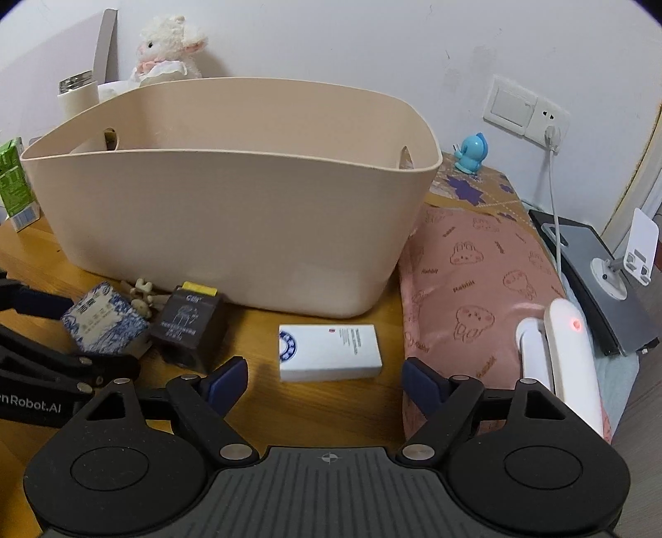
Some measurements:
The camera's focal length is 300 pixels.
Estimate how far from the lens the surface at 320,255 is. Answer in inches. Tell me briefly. Roughly 6.1 inches from the viewpoint.
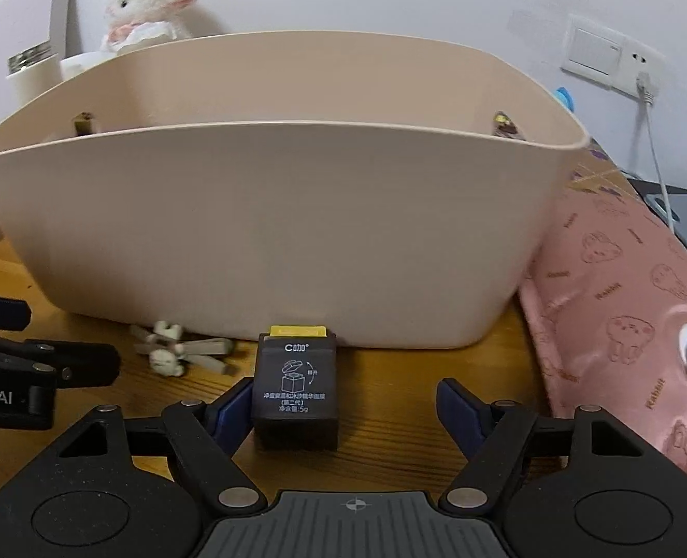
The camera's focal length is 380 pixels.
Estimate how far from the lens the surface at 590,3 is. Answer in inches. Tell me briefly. Roughly 13.4 inches from the viewpoint.
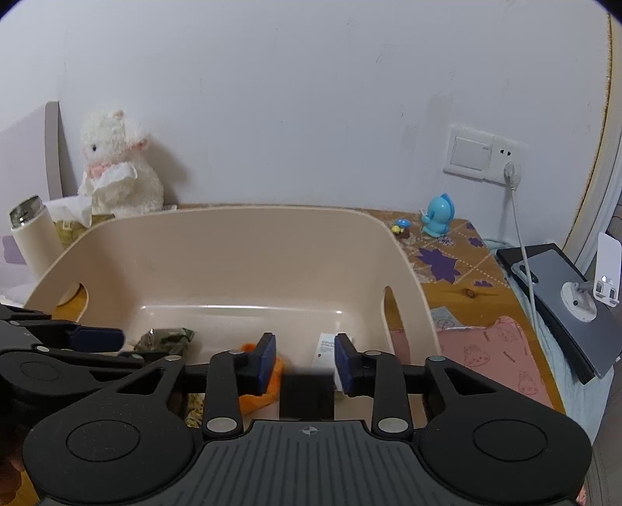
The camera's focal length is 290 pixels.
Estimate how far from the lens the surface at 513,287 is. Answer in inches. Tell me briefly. Roughly 16.9 inches from the viewpoint.
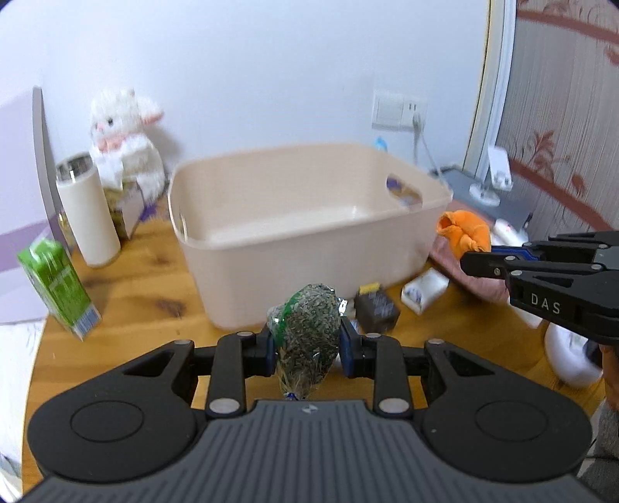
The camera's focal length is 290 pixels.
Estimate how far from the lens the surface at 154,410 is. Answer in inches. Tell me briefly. Roughly 2.1 inches from the viewpoint.
